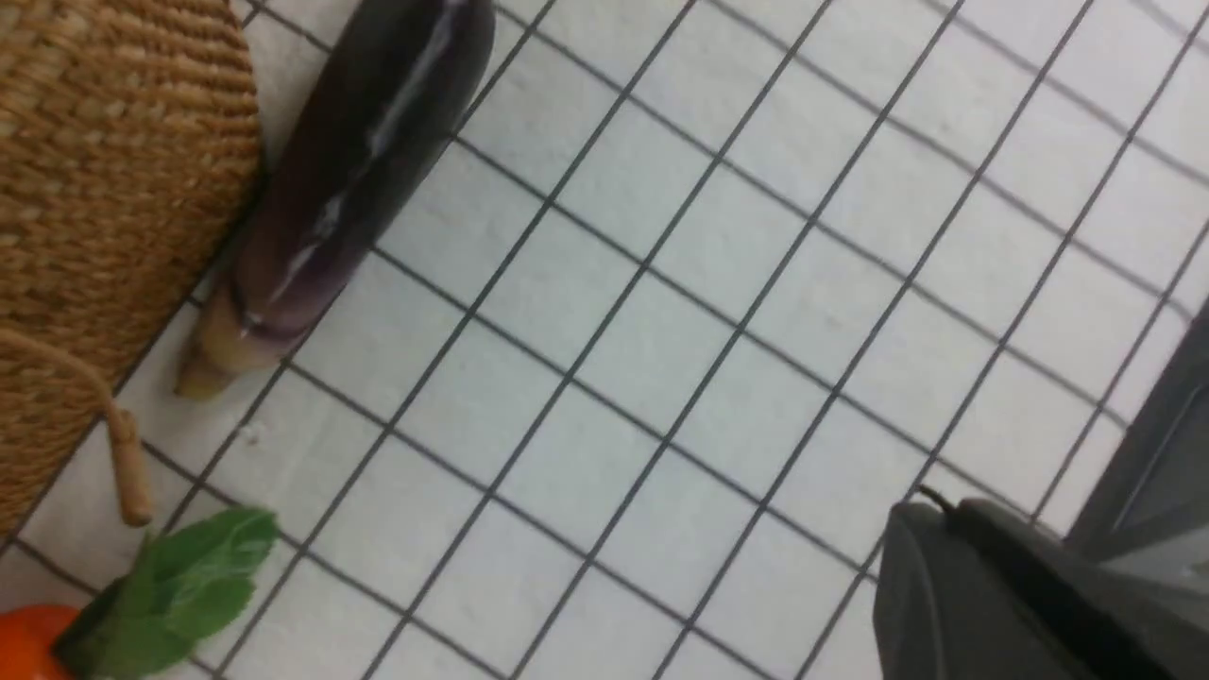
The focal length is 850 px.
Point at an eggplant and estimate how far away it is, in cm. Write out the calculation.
Pixel: (349, 161)
Edge pixels: (274, 166), (389, 225)
Apparent size = sqrt((389 - 274)^2 + (225 - 166)^2) = 129 px
True size ≈ 3.9 cm
Depth = focal length * true size / apparent size = 850 * 3.9 / 129 = 25.7 cm
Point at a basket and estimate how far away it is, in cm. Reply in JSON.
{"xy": [104, 170], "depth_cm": 19.9}
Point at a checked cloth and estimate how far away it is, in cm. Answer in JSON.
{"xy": [680, 378], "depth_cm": 29.1}
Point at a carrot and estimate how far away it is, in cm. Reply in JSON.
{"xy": [24, 642], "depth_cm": 24.3}
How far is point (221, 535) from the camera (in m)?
0.260
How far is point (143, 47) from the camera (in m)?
0.195
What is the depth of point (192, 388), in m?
0.273
